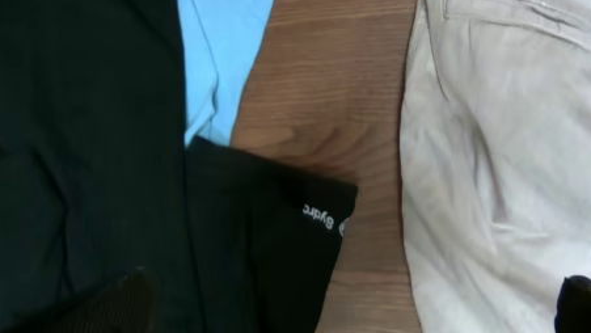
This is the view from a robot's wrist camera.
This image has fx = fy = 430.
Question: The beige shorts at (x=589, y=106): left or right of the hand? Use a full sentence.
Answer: Aligning the TCP with the beige shorts requires a shift to the right.

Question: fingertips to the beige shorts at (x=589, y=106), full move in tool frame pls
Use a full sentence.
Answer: The TCP reaches the beige shorts at (x=589, y=106) after a tool-frame translation of 0.165 metres to the right, 0.039 metres down and 0.210 metres forward.

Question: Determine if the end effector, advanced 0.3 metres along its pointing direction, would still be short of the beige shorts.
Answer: no

